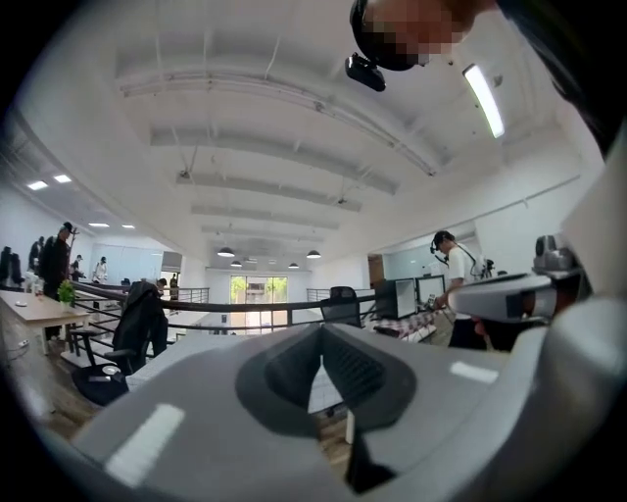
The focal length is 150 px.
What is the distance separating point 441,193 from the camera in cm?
250.2

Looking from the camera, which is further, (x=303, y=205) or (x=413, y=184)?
(x=303, y=205)

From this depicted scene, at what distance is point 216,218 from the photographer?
4301 mm

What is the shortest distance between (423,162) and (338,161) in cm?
175.2

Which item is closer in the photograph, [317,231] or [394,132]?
[394,132]

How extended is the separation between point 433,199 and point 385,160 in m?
1.375

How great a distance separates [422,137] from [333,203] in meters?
2.820

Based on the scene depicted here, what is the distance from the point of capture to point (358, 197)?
405.1cm

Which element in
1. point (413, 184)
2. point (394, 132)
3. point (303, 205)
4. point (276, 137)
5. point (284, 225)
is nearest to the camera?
point (394, 132)

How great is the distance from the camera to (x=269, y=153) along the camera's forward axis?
7.711 ft

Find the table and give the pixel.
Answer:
(171, 359)

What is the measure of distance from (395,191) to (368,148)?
164.6cm

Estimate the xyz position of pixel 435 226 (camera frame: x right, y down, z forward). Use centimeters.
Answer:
(253.6, -49.7, 264.0)

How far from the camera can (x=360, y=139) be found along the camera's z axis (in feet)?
7.315

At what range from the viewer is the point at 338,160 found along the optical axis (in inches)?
109.90

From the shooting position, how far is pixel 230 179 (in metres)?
3.200

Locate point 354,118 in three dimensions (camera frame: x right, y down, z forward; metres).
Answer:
(0.526, -1.851, 1.628)

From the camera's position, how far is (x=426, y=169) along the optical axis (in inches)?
96.36
